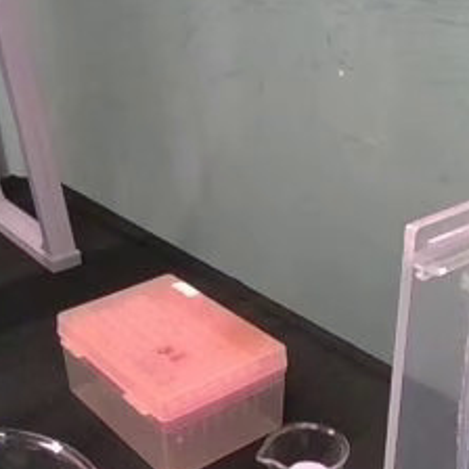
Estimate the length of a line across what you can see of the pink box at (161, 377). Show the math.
Real size ≈ 9.2 cm
Opposite edges: (114, 428), (225, 310)
Size in pixels = √((225 − 114)² + (428 − 310)²) = 162 px
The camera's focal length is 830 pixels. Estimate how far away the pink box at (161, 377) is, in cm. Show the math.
Distance = focal length × real size / size in pixels = 830 × 9.2 / 162 = 47.1 cm
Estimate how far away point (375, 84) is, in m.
0.812
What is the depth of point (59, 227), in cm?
65.9
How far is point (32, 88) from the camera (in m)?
0.626
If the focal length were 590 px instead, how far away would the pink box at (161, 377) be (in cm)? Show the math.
Distance = focal length × real size / size in pixels = 590 × 9.2 / 162 = 33.5 cm
